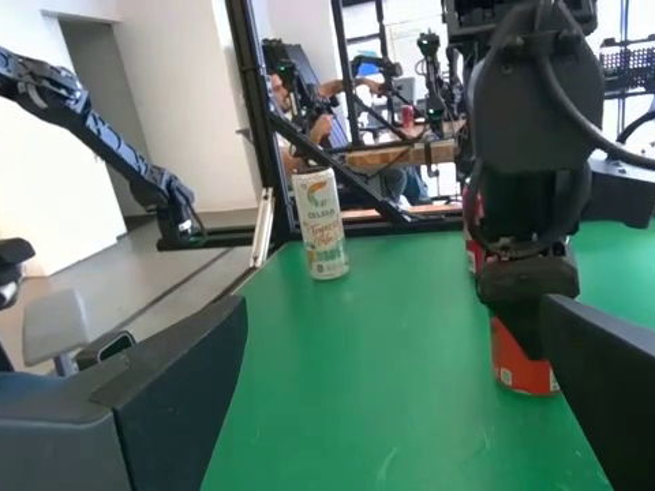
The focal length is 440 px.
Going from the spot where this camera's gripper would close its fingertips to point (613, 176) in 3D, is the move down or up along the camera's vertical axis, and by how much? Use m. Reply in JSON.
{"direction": "up", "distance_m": 0.063}

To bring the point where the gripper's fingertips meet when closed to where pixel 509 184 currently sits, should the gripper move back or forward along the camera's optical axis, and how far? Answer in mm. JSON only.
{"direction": "forward", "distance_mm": 157}

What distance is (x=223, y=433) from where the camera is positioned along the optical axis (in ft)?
1.148

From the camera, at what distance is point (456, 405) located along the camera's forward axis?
0.325 metres

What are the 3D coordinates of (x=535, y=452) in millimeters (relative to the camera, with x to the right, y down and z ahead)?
(133, 132, 271)

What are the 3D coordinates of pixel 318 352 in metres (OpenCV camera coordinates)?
(-0.008, 0.106, 0.441)

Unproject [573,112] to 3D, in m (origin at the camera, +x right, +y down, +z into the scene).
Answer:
(0.110, -0.059, 0.189)

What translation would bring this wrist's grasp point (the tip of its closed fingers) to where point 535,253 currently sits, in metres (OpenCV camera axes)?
(0.099, -0.014, 0.135)

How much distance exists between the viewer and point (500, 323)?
0.317m

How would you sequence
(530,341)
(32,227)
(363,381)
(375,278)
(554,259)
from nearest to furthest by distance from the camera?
(554,259)
(530,341)
(363,381)
(375,278)
(32,227)

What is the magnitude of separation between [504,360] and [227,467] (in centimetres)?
21.5

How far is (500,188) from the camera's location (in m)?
0.269

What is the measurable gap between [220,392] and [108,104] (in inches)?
186.35

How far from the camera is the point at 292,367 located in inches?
16.72

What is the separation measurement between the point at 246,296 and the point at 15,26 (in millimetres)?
3752

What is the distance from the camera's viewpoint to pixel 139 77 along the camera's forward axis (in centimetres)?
416.3

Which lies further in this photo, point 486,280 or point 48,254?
point 48,254

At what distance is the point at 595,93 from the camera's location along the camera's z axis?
189mm

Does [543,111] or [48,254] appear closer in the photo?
[543,111]

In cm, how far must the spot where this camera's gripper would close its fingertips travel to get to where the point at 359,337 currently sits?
35.1

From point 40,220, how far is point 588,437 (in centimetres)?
399.6

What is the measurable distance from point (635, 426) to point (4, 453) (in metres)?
0.090

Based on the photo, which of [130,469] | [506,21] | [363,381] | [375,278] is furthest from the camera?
[375,278]

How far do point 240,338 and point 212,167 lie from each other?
4378 mm

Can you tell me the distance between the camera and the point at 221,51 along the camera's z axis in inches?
154.96

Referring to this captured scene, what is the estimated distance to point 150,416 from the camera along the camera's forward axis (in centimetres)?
6.8
